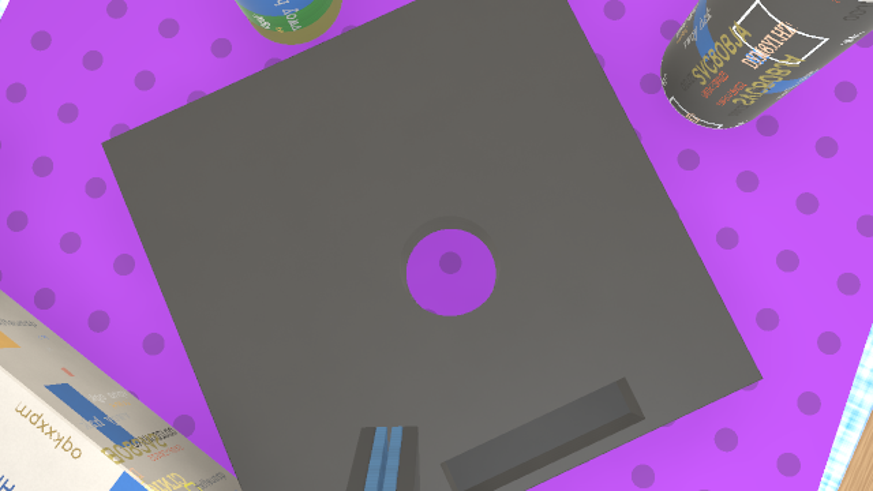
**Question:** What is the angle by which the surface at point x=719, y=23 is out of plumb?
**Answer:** 0 degrees

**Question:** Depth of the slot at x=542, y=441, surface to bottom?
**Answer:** 0.025 m

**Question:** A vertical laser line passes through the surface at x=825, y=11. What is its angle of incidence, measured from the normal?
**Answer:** 90 degrees

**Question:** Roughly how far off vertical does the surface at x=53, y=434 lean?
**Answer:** 90 degrees

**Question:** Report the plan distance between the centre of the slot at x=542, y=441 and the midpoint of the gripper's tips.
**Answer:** 0.048 m

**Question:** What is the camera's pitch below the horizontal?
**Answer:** 82 degrees

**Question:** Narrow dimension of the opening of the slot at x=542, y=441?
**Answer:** 0.018 m

